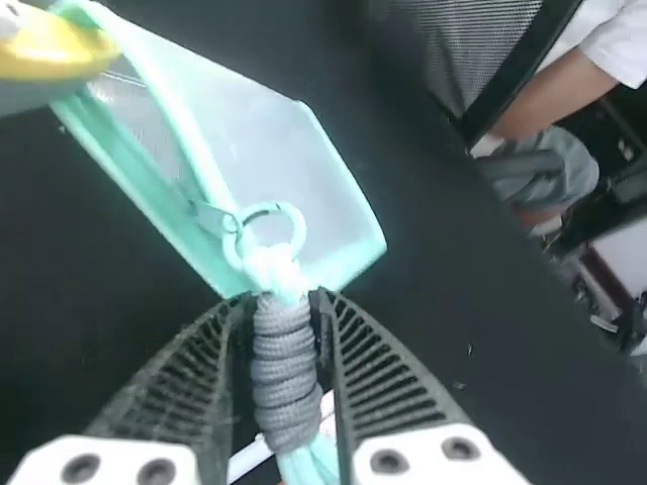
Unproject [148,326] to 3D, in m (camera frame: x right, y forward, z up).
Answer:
(-0.107, 0.290, -0.057)

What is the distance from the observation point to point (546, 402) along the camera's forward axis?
400 millimetres

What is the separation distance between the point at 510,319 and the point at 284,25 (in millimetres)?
369

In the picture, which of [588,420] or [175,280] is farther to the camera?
[588,420]

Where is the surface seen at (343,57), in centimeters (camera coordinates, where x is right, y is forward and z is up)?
(2.8, 49.6, 19.3)

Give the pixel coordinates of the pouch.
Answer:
(253,141)

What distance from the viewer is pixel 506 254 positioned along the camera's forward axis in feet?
1.523

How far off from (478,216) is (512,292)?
0.271ft

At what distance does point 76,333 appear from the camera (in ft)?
0.893

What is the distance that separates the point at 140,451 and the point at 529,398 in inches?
15.65

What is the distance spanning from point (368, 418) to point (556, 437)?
0.386 meters

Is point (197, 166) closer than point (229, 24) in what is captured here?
Yes

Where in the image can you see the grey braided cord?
(281,364)

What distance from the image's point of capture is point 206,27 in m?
0.432

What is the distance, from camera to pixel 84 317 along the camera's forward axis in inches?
10.93

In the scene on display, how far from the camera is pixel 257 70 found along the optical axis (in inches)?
17.08

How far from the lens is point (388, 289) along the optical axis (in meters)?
0.383

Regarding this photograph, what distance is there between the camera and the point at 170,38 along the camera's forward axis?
405mm

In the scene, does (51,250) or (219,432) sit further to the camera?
(51,250)
